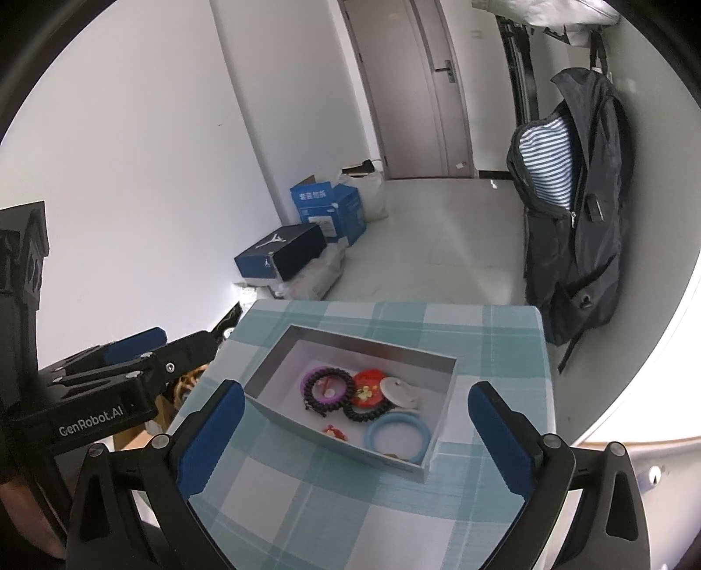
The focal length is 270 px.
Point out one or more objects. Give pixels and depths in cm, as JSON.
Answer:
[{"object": "checked tablecloth", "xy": [491, 333], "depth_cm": 28.8}, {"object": "grey tray", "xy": [272, 357], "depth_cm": 26.8}]

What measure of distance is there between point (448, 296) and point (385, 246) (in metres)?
0.509

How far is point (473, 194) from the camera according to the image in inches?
67.41

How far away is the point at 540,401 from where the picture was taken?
0.677ft

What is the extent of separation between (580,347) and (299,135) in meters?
1.677

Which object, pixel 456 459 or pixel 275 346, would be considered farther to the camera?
pixel 275 346

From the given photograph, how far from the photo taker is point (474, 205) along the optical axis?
156.2 centimetres

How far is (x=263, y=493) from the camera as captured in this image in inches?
8.09

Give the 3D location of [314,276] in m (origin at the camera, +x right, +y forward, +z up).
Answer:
(-0.176, 1.090, 0.111)

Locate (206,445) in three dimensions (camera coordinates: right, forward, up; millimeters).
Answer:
(-48, 68, -45)

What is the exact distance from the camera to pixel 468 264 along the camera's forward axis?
1107 mm

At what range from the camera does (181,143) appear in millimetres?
756

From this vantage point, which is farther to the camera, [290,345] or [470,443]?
[290,345]

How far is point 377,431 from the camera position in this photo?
0.235 meters

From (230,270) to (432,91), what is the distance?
2066 mm

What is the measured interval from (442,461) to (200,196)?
1.157 m

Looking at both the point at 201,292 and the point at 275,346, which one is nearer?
the point at 275,346

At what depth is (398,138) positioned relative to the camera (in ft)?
6.817
